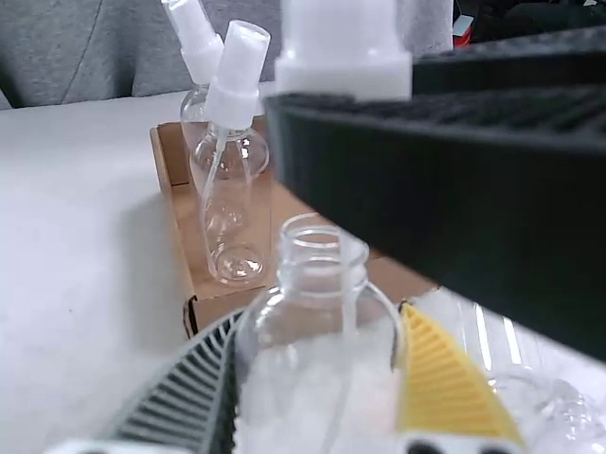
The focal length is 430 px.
- larger camera distance point (x=62, y=273) or point (x=26, y=387): Point (x=62, y=273)
- point (x=124, y=301) distance from lens: 9.7 in
- farther from viewpoint point (x=436, y=62) vs point (x=23, y=167): Point (x=23, y=167)
- measured depth of point (x=227, y=41): 6.9 in
- point (x=139, y=366) camera range: 8.7 in
